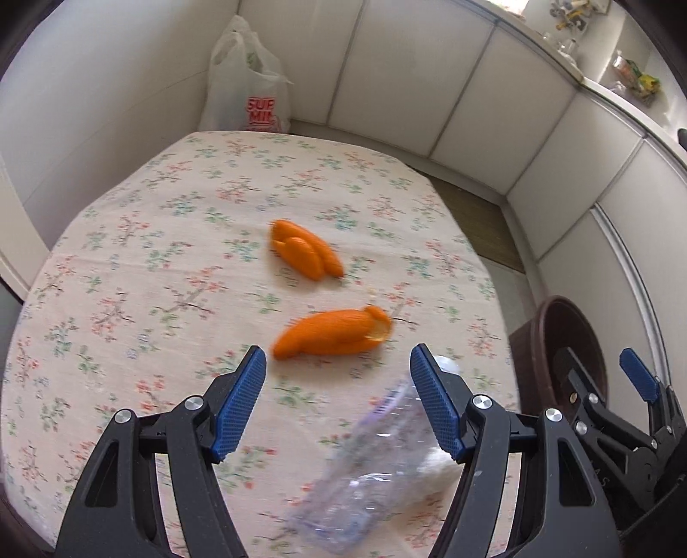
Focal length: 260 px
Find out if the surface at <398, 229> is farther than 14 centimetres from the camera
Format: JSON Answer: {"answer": true}
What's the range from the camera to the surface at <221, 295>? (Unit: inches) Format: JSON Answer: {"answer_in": 9.1}
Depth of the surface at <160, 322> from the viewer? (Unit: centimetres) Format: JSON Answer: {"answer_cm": 20.0}
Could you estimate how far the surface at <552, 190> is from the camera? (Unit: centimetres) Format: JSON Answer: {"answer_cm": 67.0}
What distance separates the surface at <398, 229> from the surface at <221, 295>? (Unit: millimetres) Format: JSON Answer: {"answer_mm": 233}
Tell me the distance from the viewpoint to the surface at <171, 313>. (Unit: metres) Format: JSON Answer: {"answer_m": 0.208}
